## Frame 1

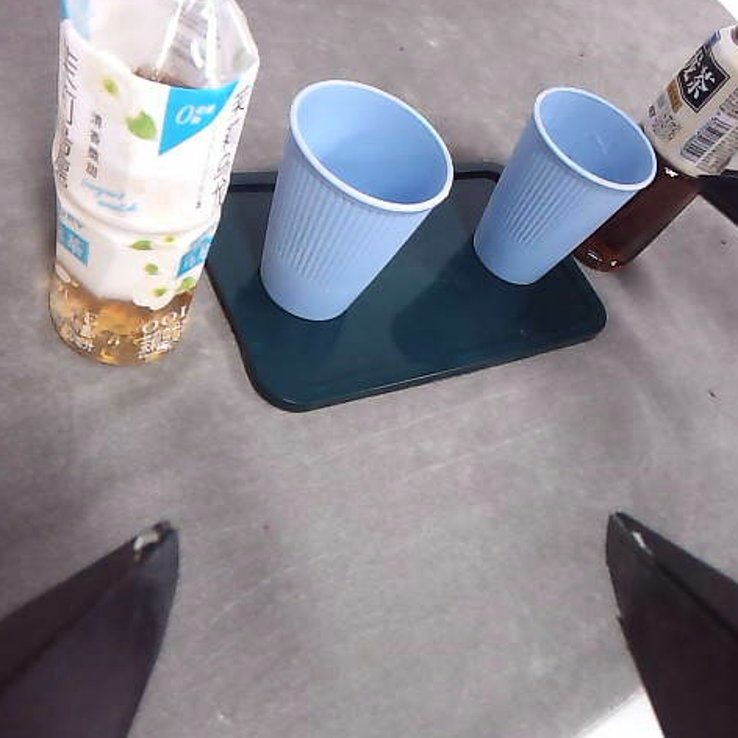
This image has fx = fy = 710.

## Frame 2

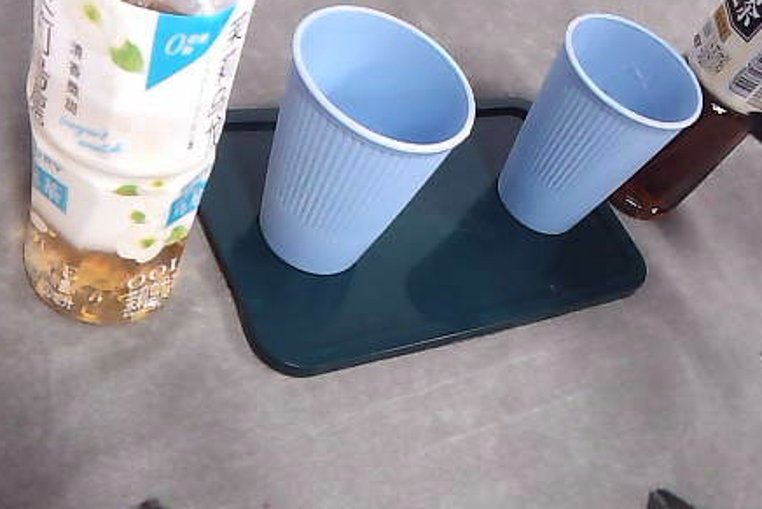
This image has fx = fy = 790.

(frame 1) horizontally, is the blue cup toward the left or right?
right

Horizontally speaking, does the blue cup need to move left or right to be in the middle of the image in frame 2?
left

